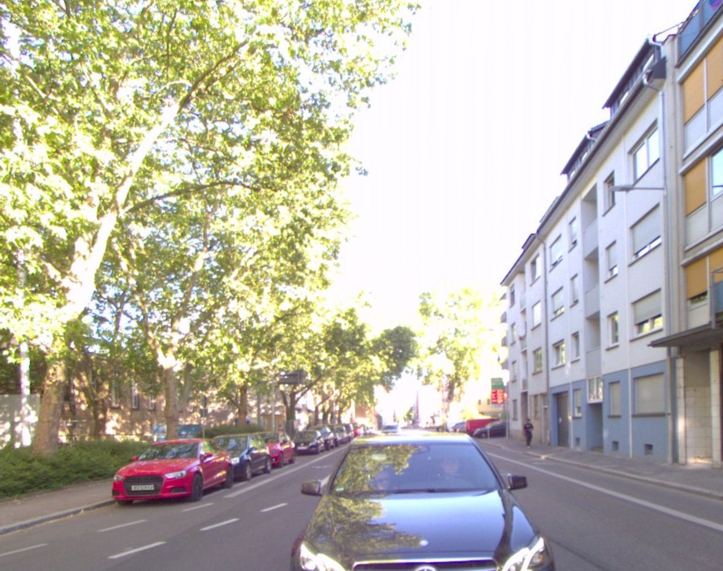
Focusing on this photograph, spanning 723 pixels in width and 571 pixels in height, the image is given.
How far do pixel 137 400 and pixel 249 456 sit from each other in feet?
131

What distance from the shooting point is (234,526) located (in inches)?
359

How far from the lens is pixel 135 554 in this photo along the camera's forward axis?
7.32 metres

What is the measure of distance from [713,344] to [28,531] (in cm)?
1678

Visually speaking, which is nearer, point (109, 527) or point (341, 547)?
point (341, 547)

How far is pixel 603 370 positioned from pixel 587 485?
1081cm

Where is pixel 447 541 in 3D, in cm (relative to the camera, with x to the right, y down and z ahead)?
(60, 173, 352)

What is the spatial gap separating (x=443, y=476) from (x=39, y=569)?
5.45m

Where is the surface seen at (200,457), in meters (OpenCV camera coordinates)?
(-3.78, 4.05, 12.92)

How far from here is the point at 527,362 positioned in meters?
39.3

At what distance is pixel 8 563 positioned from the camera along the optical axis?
7.24m

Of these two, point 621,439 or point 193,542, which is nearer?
point 193,542

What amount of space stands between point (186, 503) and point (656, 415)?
15.3 meters

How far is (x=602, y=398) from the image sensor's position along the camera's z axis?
2357cm

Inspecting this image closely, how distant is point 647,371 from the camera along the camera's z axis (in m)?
18.9

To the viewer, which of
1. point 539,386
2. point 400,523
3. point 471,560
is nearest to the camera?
point 471,560

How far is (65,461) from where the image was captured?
1496 centimetres

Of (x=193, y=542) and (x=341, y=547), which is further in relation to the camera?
(x=193, y=542)

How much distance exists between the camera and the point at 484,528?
3803 millimetres

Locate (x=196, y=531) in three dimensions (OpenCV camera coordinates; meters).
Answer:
(-2.77, 4.09, 8.88)

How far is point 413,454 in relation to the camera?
5187 mm

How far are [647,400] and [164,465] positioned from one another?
16.1 meters

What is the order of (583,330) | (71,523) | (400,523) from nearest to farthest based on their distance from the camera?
(400,523), (71,523), (583,330)
